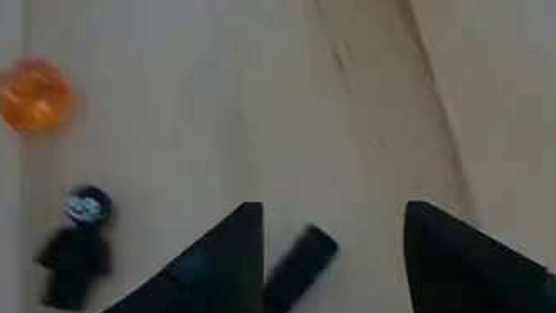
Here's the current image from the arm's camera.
**Question:** Depth estimate for point (x=217, y=76), please. Measure in inches.
**Answer:** ~7.4 in

**Question:** Depth difference? point (x=194, y=91) vs. point (x=519, y=291). Measure in inches.
**Answer:** ~4.6 in

**Question:** Along the viewing direction, how far away is point (x=229, y=194) in inches?
**Answer:** ~6.8 in

**Question:** Need depth of point (x=125, y=78) from the camera. Measure in inches.
**Answer:** ~7.3 in

**Question:** Depth to point (x=541, y=224), please. Measure in inches.
**Answer:** ~6.8 in

**Question:** Could you estimate how far point (x=361, y=44) is from the camera in inches?
**Answer:** ~7.6 in

